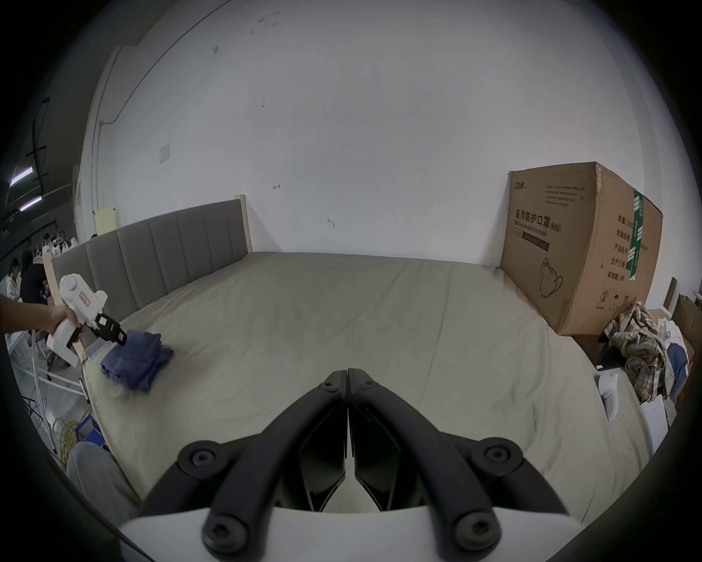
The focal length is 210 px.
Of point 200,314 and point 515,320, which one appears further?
point 200,314

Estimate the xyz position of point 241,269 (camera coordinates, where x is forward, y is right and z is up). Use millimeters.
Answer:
(954, -549, 59)

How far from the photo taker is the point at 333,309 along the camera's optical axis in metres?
0.594

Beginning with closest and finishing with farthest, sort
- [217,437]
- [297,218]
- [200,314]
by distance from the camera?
[217,437], [200,314], [297,218]

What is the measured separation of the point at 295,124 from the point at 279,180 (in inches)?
13.59

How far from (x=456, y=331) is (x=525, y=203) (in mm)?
675

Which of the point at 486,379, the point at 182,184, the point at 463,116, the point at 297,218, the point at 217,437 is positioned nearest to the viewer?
the point at 217,437

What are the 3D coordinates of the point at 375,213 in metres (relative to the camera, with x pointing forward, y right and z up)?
(1.014, 0.123, 0.343)

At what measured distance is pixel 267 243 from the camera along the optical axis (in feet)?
4.150

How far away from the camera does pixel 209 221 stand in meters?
0.915

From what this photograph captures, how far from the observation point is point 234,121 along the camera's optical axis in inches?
38.33

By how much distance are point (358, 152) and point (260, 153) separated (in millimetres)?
618

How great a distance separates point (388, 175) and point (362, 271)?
1.632 feet

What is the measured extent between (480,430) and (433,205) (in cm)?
93.6

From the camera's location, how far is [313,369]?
0.384 meters

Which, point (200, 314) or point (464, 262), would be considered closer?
point (200, 314)

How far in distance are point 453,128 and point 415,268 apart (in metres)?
0.708

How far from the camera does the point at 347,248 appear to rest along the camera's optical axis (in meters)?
1.128

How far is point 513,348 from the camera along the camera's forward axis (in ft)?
1.261

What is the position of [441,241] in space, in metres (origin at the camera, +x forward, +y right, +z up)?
(0.974, 0.456, 0.201)

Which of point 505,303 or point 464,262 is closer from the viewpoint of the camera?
point 505,303

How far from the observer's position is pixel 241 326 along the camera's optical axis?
20.23 inches

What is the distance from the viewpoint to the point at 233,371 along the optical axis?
36.5cm
